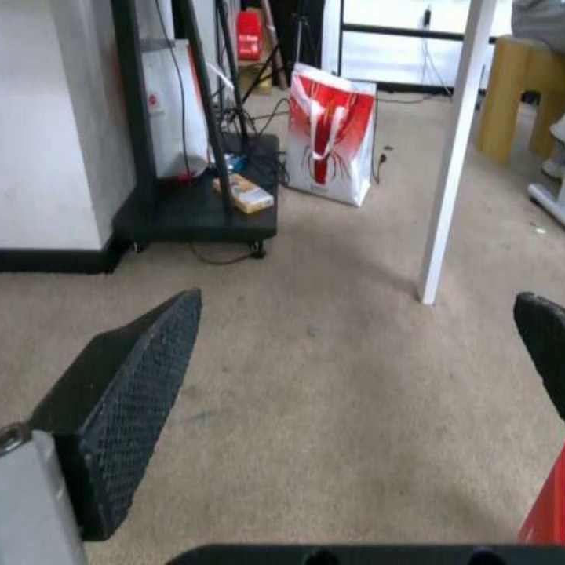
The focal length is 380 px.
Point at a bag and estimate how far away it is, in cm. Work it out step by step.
Pixel: (331, 122)
Edge pixels: (289, 132), (373, 137)
Apparent span = √((373 − 289)² + (137 − 132)²) = 84 px
Physical span ≈ 28.9 cm
Depth = focal length × physical span / apparent span = 380 × 28.9 / 84 = 130.7 cm
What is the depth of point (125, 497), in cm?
7.7
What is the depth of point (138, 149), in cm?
94.6
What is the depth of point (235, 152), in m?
1.331
